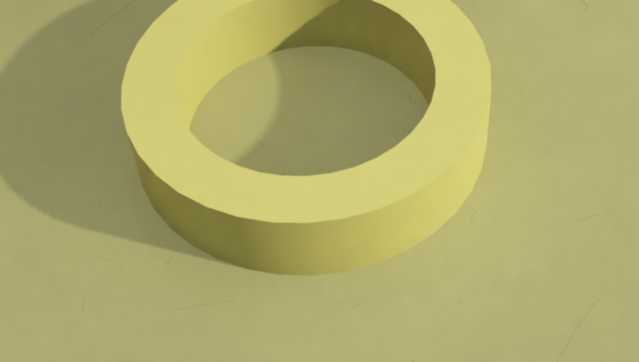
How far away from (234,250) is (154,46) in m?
0.072

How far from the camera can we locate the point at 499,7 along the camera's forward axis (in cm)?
37.3

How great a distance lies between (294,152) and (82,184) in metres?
0.064

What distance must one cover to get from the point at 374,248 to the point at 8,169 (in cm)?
11.8

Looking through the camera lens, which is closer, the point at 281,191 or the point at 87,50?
the point at 281,191

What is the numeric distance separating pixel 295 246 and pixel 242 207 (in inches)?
0.71

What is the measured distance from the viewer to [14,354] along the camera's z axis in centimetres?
29.6

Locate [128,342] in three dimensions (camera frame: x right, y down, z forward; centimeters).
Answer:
(-5.1, 4.3, 29.7)

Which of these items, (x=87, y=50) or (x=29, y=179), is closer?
(x=29, y=179)

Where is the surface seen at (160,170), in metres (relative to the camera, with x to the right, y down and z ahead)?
(-0.044, -0.003, 0.303)

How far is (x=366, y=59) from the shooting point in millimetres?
360

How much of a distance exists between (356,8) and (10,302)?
5.41 inches

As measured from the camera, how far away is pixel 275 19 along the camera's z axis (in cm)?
35.5

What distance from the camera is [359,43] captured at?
1.180 ft

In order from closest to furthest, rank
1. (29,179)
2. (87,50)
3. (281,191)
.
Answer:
1. (281,191)
2. (29,179)
3. (87,50)

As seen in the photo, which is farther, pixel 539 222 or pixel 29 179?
pixel 29 179

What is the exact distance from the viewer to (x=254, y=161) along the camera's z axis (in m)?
0.335

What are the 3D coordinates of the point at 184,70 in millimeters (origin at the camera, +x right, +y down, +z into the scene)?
(-41, -33, 334)

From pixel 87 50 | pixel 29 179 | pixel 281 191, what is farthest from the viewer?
pixel 87 50

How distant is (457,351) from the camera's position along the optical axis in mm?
289

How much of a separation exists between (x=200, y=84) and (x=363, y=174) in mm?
76

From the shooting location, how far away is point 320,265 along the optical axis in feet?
0.997

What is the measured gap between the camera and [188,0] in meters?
0.347
